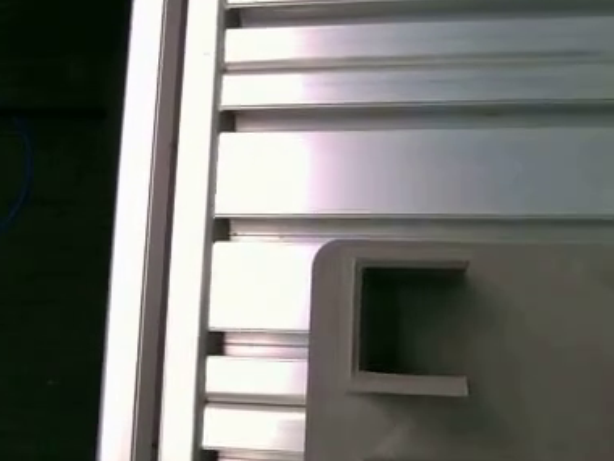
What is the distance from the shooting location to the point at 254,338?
0.723 ft

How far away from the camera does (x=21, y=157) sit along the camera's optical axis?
3.669ft

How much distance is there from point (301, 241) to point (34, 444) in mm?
1009

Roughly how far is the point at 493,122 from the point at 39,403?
3.403 feet

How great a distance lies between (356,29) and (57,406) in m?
1.01

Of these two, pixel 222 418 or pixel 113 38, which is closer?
pixel 222 418

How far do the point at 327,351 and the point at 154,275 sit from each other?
64 millimetres

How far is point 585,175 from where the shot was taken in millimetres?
212

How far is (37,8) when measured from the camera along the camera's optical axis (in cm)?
116.4

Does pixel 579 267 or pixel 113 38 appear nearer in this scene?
pixel 579 267

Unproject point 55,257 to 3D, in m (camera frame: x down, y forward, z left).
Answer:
(0.047, 1.088, 0.425)

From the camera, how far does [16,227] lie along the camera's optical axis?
109.9cm

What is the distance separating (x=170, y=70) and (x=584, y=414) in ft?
0.59

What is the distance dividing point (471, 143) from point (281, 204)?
0.217 feet

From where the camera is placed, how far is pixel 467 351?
0.20m

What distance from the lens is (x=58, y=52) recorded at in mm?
1154

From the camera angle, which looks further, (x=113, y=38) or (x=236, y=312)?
(x=113, y=38)

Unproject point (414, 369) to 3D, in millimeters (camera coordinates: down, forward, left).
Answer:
(45, 204, -35)

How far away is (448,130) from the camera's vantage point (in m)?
0.21

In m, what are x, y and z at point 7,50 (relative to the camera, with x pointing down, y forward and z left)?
(-0.317, 1.158, 0.531)

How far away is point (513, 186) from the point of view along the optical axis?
211 millimetres
